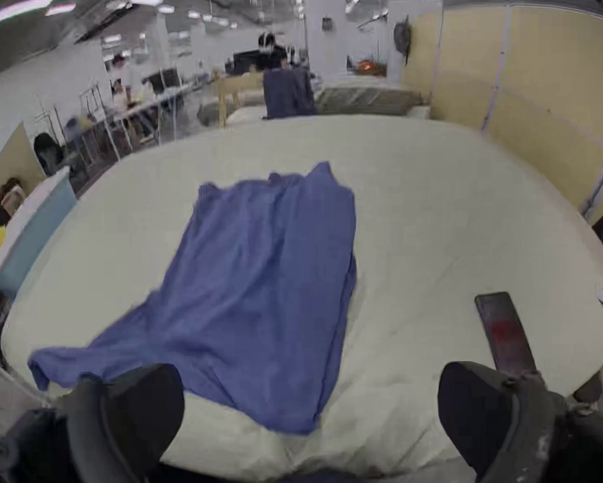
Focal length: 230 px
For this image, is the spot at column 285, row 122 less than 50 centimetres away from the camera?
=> no
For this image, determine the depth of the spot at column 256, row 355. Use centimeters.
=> 27.1 centimetres
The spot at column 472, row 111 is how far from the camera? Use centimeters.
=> 129.8 centimetres
